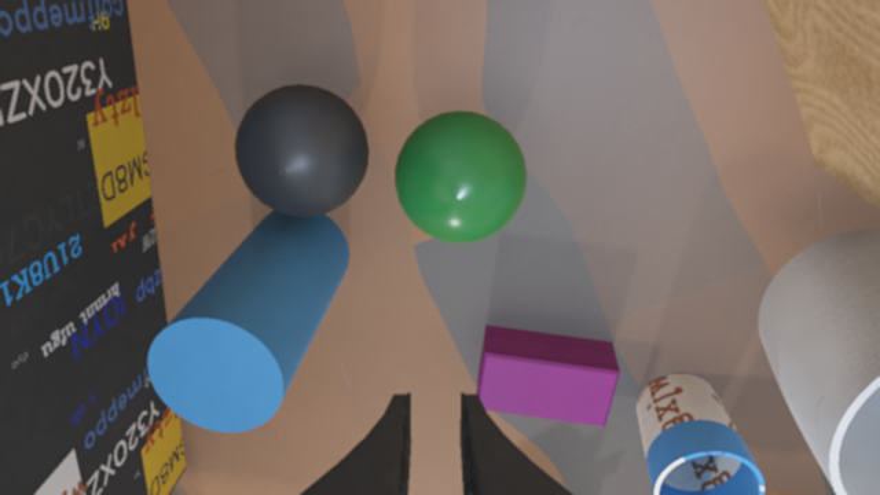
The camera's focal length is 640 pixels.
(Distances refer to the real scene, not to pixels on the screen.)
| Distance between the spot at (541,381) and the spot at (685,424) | 49 millimetres |
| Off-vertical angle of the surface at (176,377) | 90° |
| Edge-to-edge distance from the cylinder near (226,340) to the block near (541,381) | 55 millimetres |
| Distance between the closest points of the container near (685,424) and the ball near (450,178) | 90 millimetres |
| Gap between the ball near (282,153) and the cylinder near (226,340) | 7 millimetres |
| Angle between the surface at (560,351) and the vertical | 0° |
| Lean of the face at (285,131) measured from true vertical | 56° |
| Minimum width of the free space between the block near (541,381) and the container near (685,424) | 14 millimetres |
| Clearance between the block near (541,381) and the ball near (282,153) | 70 millimetres |
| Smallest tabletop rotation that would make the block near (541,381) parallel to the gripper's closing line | 6° |
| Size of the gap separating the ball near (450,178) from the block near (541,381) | 44 millimetres |
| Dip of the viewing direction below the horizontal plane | 64° |
